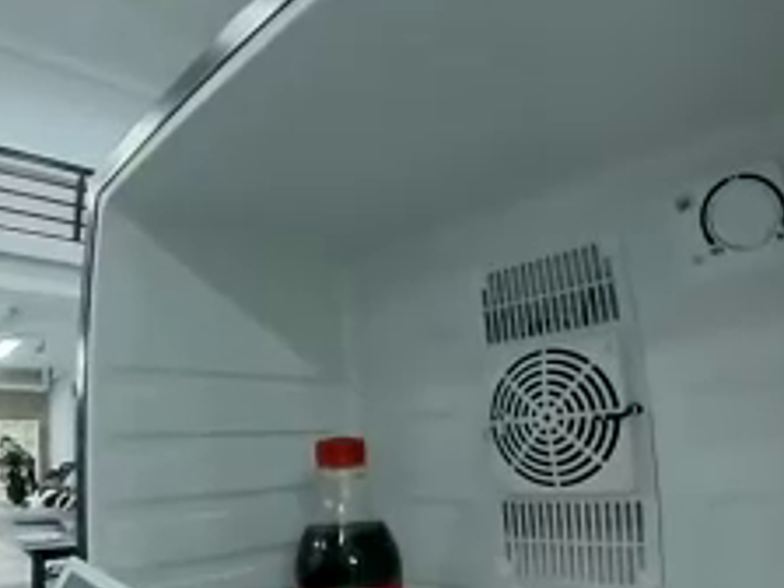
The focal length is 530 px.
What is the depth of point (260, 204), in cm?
33.3
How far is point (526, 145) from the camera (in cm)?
26.8
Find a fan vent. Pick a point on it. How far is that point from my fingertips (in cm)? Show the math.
Where the fingertips would meet: pixel (292, 584), depth: about 10.7 cm
Fan vent: pixel (558, 414), depth: about 30.5 cm
Ahead = object depth - fingertip depth = 30.5 - 10.7 = 19.8 cm
Right of the fingertips: about 14.9 cm
Down from the fingertips: about -0.5 cm
Distance = sqrt(ahead^2 + right^2 + down^2) = sqrt(19.8^2 + 14.9^2 + (-0.5)^2) = 24.8 cm
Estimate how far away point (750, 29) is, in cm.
16.0
